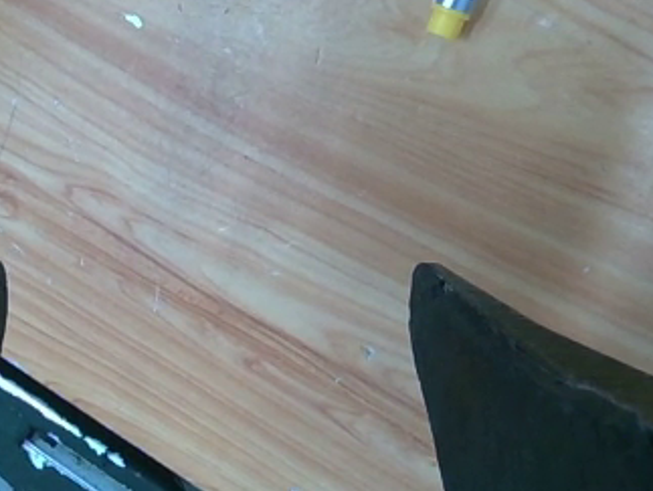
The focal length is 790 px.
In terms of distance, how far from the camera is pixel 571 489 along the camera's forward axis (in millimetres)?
91

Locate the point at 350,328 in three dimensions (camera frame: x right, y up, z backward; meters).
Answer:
(0.007, -0.025, -0.249)

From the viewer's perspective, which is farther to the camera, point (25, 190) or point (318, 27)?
point (25, 190)

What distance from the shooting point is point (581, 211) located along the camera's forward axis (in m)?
0.224

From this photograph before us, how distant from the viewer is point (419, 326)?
0.150 meters

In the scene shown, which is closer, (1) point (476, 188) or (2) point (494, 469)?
(2) point (494, 469)

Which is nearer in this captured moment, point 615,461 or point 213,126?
point 615,461

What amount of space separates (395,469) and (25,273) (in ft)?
0.467

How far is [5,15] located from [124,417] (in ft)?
0.481

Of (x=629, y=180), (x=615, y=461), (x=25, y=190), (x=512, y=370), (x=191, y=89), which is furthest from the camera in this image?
(x=25, y=190)

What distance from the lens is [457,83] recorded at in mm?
222

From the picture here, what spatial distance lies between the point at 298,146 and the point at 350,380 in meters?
0.075

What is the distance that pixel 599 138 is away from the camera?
0.715ft

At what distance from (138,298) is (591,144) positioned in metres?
0.148

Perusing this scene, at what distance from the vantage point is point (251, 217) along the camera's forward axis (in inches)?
9.73

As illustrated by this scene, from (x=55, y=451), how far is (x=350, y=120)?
16.9 centimetres

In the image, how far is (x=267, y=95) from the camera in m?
0.236

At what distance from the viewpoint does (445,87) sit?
0.732 feet

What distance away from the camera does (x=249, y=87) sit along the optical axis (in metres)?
0.236

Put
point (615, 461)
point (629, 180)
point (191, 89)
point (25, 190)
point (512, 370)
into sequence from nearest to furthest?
point (615, 461), point (512, 370), point (629, 180), point (191, 89), point (25, 190)

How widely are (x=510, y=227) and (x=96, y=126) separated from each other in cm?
13.3

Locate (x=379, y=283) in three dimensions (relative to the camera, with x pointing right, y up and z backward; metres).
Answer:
(0.015, -0.011, -0.243)

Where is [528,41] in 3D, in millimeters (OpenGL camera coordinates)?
(54, 55, -215)
